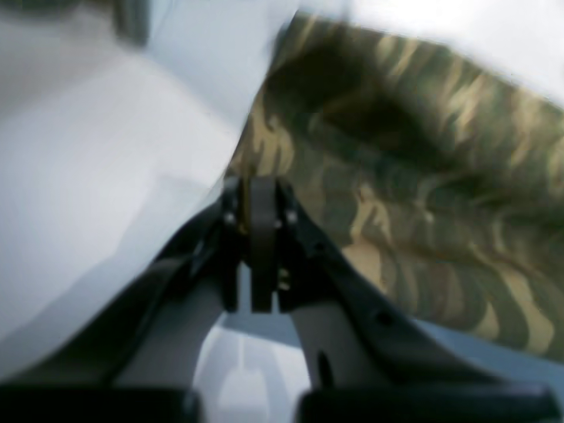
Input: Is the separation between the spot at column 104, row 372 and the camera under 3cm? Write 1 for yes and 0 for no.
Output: 0
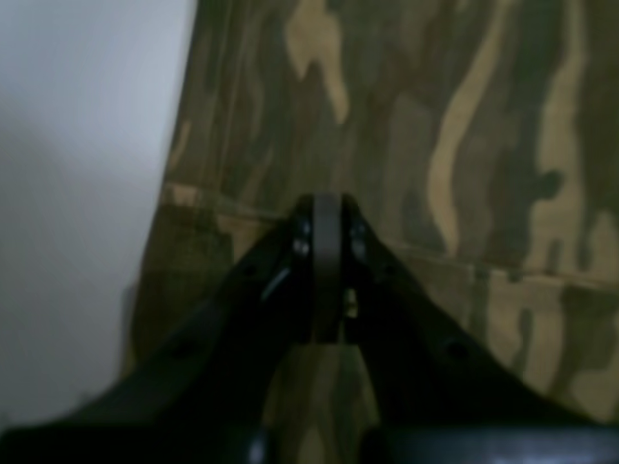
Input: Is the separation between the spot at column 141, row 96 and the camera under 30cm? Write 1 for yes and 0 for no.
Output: 1
